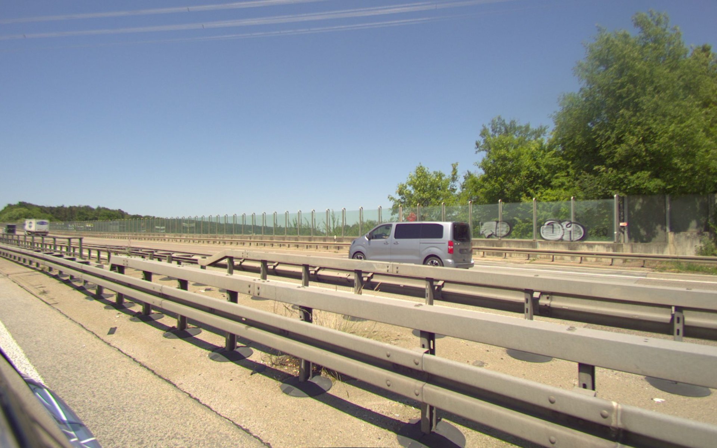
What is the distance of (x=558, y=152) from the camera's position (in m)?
24.6

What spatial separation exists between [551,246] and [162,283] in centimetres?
1046

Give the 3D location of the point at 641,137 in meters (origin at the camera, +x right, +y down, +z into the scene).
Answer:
(15.76, -4.50, 20.32)

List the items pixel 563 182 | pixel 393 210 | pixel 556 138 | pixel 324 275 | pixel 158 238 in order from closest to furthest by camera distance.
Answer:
pixel 324 275 → pixel 563 182 → pixel 556 138 → pixel 393 210 → pixel 158 238

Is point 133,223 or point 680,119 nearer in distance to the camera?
point 680,119

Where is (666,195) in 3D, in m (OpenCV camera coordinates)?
(17.09, -1.48, 20.33)

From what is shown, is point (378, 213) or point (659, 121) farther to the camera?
point (378, 213)

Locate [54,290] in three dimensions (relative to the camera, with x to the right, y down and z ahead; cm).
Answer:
(-697, 154, 870)

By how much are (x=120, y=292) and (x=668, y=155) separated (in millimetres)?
27376

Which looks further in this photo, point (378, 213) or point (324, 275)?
point (378, 213)

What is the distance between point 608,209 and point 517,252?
13046 mm

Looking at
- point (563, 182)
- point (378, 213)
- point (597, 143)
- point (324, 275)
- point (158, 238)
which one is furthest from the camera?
point (158, 238)

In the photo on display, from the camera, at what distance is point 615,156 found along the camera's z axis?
67.7 feet

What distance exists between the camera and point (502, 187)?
86.9ft

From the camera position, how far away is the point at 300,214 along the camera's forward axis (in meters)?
36.8

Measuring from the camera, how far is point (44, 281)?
1000 cm

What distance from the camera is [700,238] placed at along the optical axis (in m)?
19.9

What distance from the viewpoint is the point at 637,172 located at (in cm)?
2016

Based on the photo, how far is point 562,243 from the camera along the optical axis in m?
10.6

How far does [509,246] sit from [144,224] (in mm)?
65800

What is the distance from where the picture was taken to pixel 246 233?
141ft

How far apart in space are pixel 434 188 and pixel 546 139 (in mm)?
9060

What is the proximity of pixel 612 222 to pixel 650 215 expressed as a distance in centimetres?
254
